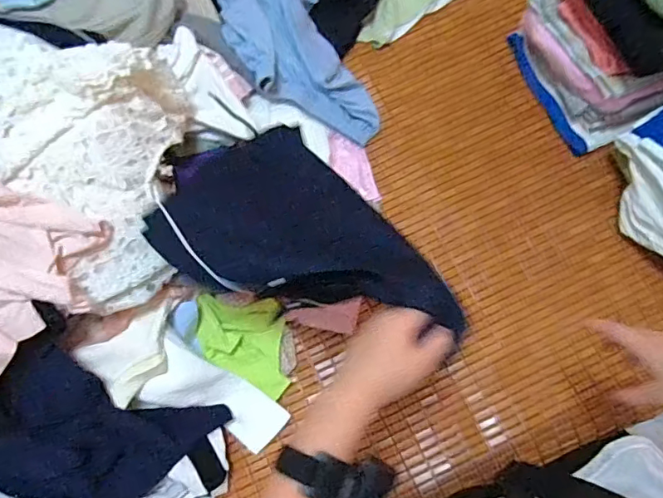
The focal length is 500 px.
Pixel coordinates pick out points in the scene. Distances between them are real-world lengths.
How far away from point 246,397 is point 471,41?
77.2 cm

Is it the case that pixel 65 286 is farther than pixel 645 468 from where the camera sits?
Yes

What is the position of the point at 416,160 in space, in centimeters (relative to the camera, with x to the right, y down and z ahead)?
(14.9, -15.1, 89.5)

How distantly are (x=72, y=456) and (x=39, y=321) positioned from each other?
226 mm

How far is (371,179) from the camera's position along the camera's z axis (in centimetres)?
88.0

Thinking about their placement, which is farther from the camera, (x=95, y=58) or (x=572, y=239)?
(x=572, y=239)

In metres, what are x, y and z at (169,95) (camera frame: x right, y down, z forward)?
(-0.227, -0.211, 0.711)

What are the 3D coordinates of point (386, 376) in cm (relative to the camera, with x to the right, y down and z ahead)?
(4.9, 11.4, 43.5)

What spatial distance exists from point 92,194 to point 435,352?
1.470 ft

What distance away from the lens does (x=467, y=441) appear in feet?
2.49

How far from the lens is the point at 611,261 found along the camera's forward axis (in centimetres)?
84.3

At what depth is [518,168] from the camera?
89.4cm

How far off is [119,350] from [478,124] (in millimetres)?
703

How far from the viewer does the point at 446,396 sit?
78.3 cm

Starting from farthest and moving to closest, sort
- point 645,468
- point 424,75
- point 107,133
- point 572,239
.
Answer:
point 424,75, point 572,239, point 107,133, point 645,468

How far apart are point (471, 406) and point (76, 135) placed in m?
0.67

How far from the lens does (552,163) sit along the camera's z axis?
35.31 inches

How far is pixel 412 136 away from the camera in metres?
0.91

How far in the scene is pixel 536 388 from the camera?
0.78 metres

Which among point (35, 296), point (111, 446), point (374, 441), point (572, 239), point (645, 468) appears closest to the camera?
point (645, 468)

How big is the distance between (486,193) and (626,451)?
512 mm

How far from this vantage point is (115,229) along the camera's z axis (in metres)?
0.62

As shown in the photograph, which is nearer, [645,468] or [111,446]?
[645,468]
